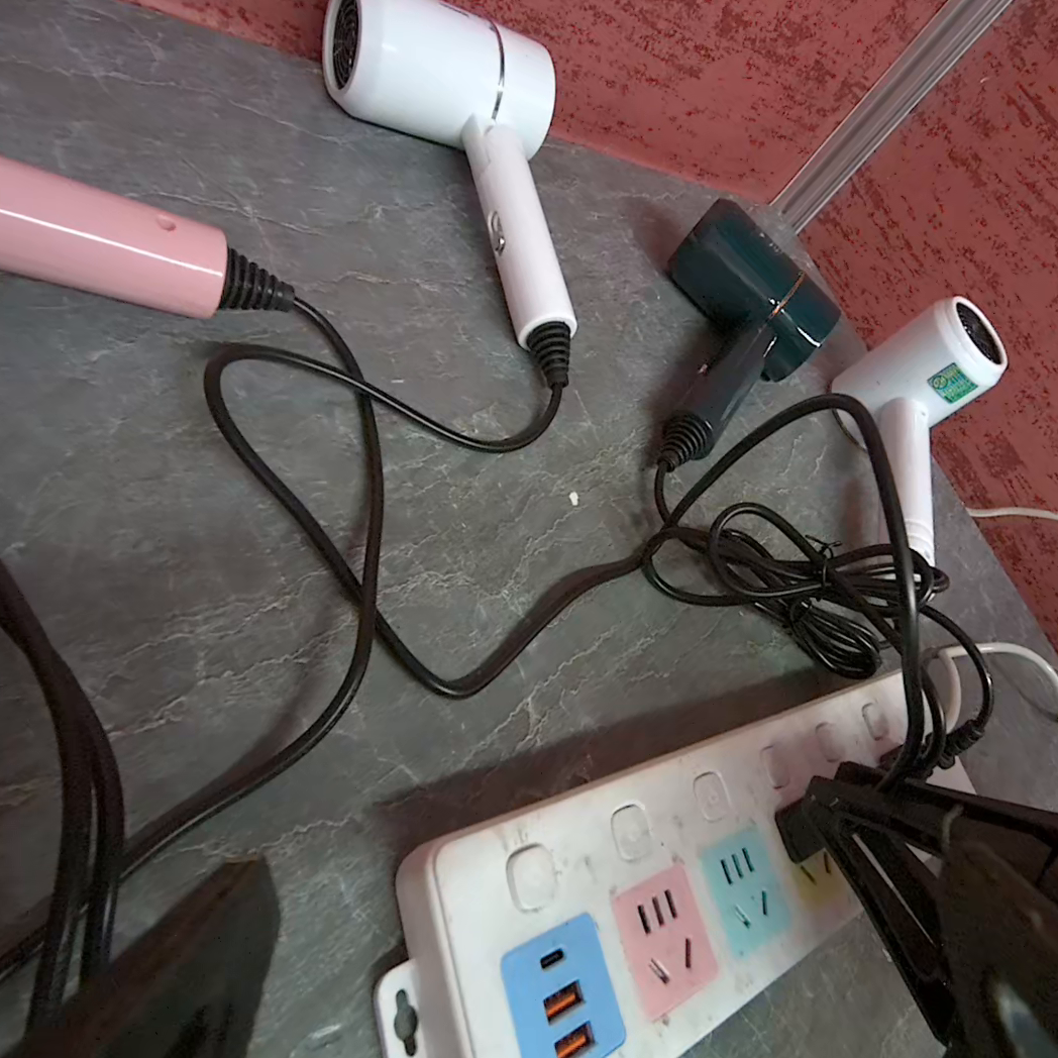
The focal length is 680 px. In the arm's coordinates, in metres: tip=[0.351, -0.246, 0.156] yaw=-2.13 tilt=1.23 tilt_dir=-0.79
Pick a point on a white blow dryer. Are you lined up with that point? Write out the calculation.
White blow dryer: pixel (427, 71)
Spot straight below the gripper: (312, 990)
Offset right in the picture ≈ -0.059 m, after correcting for the viewing angle (in raw pixels, the point is right of the landing spot)
Offset up in the picture ≈ 0.373 m
Picture right, in the arm's axes = (cos(yaw), sin(yaw)) = (cos(-2.13), sin(-2.13)) = (-0.531, -0.848)
Picture up, in the arm's axes = (-sin(yaw), cos(yaw)) = (0.848, -0.531)
Move = offset right * picture right + offset up * picture up = -0.059 * (-0.531, -0.848) + 0.373 * (0.848, -0.531) = (0.348, -0.148) m
Goal = tip + move = (0.351, -0.246) + (0.348, -0.148) = (0.699, -0.394) m
Length of the move = sqrt(0.348^2 + (-0.148)^2) = 0.378 m
Lined up (within 0.02 m)? 0.378 >= 0.02, so no
